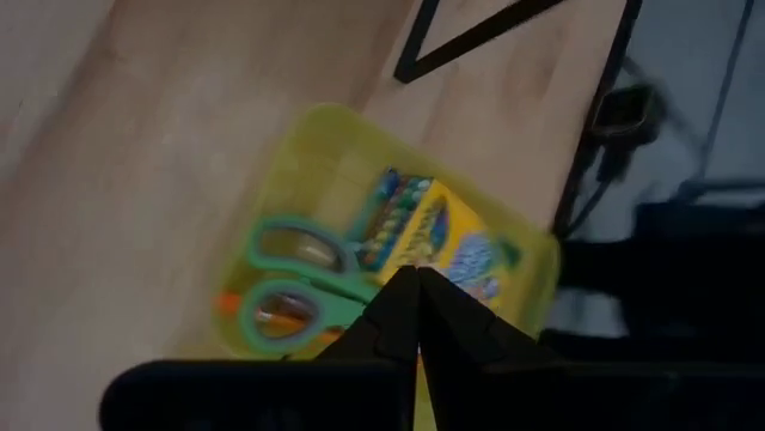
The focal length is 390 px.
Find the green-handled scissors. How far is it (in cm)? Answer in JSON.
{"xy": [332, 292], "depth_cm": 23.1}
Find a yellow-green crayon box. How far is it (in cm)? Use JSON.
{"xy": [447, 243], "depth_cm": 25.5}
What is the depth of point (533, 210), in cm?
33.4
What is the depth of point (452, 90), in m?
0.289
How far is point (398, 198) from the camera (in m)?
0.254
